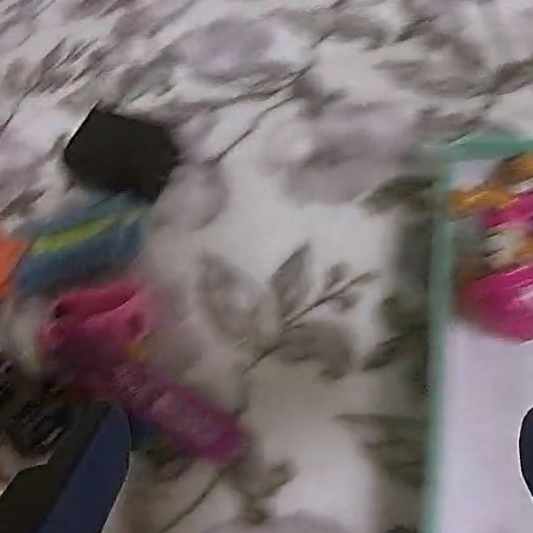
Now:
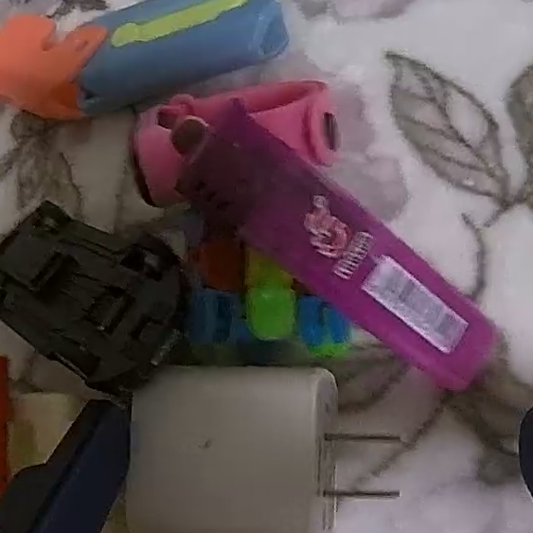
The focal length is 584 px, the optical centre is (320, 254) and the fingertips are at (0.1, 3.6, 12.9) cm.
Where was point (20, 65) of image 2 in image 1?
out of view
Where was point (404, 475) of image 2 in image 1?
[197, 518]
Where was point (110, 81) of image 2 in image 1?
[33, 277]
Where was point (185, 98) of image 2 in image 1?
[70, 295]
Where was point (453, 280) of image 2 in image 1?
[225, 404]
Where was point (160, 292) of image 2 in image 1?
[55, 405]
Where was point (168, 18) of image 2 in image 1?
[67, 233]
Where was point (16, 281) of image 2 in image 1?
out of view
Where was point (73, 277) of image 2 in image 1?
[12, 397]
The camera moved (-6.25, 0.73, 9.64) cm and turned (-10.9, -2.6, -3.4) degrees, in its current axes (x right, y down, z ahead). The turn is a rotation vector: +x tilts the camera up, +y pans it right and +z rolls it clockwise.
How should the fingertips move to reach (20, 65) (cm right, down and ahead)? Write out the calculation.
In image 1: out of view, so can't triangulate
Depth: about 17.2 cm
Right of the camera: about -10.2 cm
Down from the camera: about -6.4 cm
Offset = (right, down, depth) - fingertips = (-10.2, -6.4, 17.2) - (0.1, 3.6, 12.9) = (-10.3, -10.0, 4.3) cm
Would closing now pinch that exact spot? no
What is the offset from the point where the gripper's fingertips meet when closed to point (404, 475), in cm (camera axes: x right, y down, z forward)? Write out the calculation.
In image 1: (197, 518)
Lens distortion: too large to triangulate
Depth: about 12.9 cm
Right of the camera: about 2.0 cm
Down from the camera: about 5.2 cm
Offset = (right, down, depth) - fingertips = (2.0, 5.2, 12.9) - (0.1, 3.6, 12.9) = (1.9, 1.6, 0.0) cm
Would closing now pinch that exact spot? maybe
